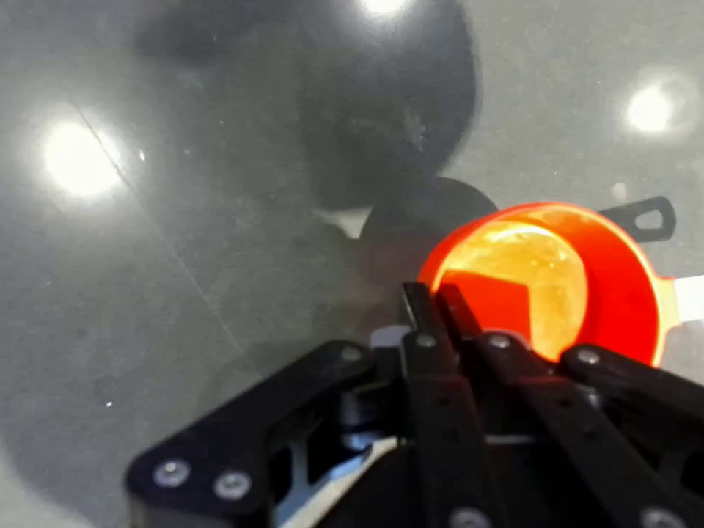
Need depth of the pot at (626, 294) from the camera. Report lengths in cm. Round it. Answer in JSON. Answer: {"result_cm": 19}
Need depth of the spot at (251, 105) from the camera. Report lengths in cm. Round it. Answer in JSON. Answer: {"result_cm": 23}
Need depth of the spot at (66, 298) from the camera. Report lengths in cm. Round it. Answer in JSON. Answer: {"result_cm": 22}
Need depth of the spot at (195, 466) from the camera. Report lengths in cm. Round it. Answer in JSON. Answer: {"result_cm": 8}
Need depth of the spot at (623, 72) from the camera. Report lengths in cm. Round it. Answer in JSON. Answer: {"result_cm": 26}
